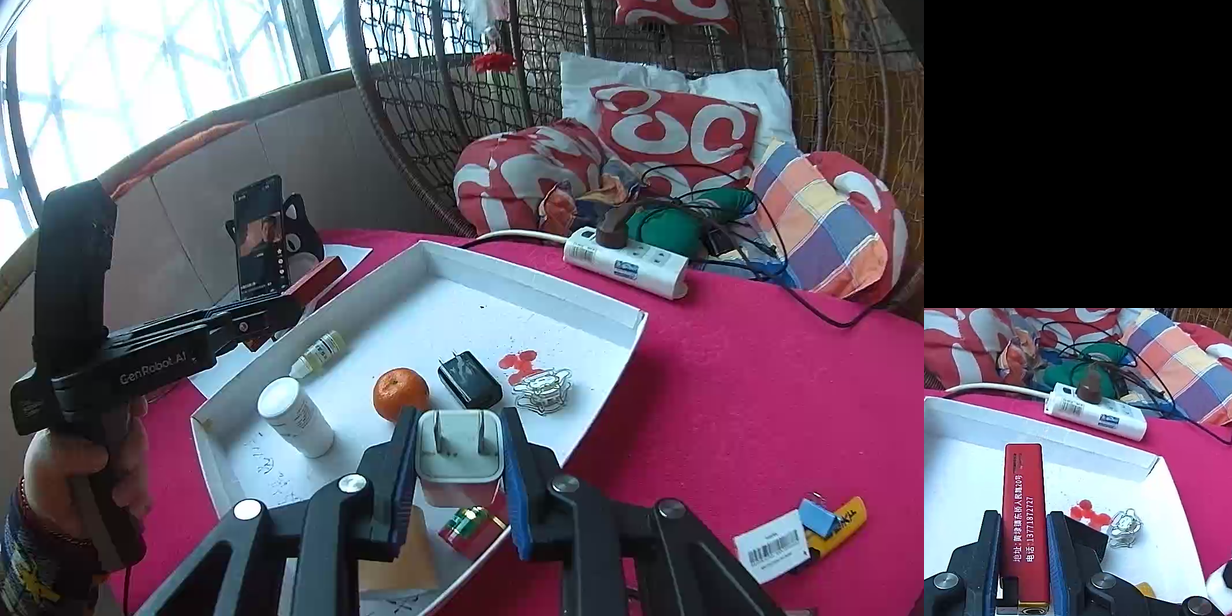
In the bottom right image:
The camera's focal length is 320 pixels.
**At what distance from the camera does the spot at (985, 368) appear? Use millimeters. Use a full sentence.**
The spot at (985, 368) has a depth from the camera of 377 millimetres.

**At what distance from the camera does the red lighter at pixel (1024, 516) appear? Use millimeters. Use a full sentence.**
The red lighter at pixel (1024, 516) has a depth from the camera of 118 millimetres.

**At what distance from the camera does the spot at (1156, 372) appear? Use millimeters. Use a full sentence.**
The spot at (1156, 372) has a depth from the camera of 656 millimetres.

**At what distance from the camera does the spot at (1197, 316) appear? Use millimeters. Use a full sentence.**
The spot at (1197, 316) has a depth from the camera of 816 millimetres.

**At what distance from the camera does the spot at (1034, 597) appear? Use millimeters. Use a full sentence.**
The spot at (1034, 597) has a depth from the camera of 97 millimetres.

